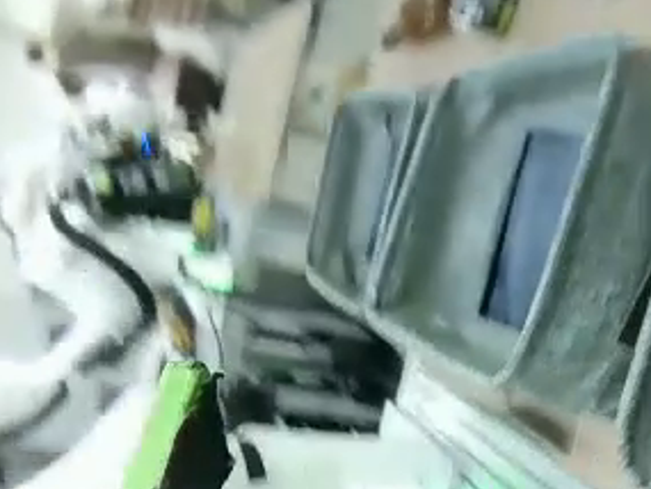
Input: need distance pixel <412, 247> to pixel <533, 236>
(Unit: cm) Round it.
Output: 11
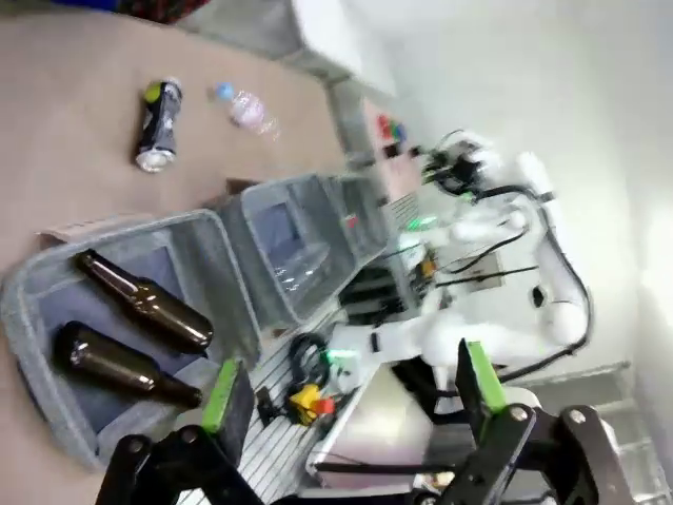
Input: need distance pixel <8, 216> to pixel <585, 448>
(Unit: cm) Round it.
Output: 45
